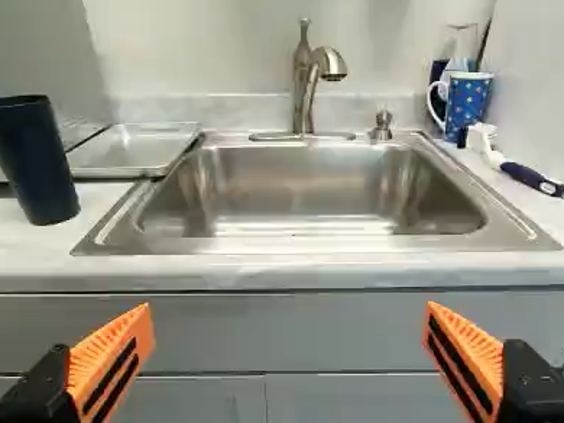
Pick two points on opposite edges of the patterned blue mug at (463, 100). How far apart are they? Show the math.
Real span ≈ 10.3 cm
Edges: (449, 84), (479, 119)
Span in the image = √((479 - 449)² + (119 - 84)²) = 46 px
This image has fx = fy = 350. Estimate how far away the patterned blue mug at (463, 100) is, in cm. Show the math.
Depth = focal length × real span / span in the image = 350 × 10.3 / 46 = 78.4 cm
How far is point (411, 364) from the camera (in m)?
0.504
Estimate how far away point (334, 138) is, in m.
0.840
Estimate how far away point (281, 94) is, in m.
0.891
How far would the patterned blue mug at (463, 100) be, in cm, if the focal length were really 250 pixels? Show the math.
Depth = focal length × real span / span in the image = 250 × 10.3 / 46 = 56.0 cm
